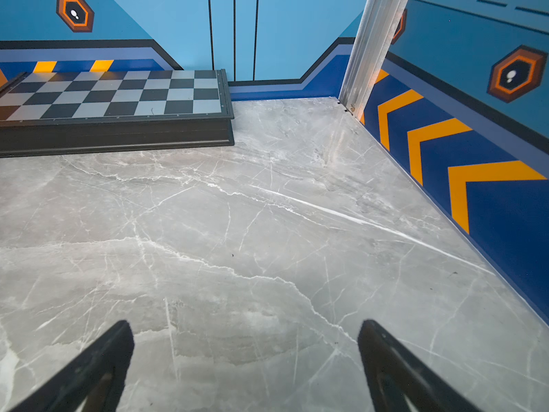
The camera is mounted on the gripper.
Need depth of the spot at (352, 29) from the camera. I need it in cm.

About 40.8 cm.

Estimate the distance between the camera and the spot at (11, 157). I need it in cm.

Close to 24.0 cm.

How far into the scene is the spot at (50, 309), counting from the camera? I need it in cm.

About 15.1 cm.

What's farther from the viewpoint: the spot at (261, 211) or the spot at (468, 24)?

The spot at (468, 24) is further.

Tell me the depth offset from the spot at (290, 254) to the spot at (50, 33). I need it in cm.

The spot at (50, 33) is 7.7 cm farther back.

